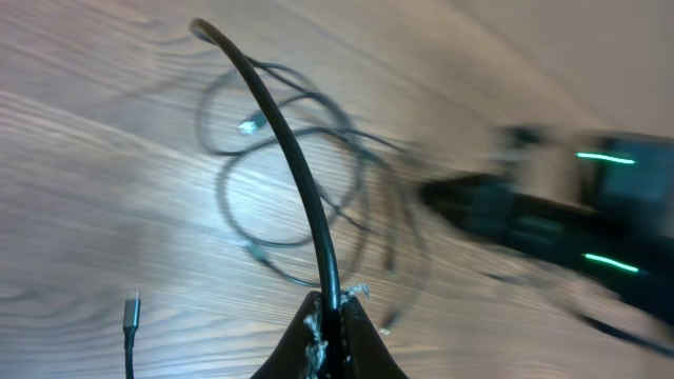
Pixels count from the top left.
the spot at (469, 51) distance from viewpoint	57 centimetres
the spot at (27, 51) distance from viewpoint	31 centimetres
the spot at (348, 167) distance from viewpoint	45 centimetres
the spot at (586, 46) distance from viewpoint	59 centimetres
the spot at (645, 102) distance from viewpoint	69 centimetres
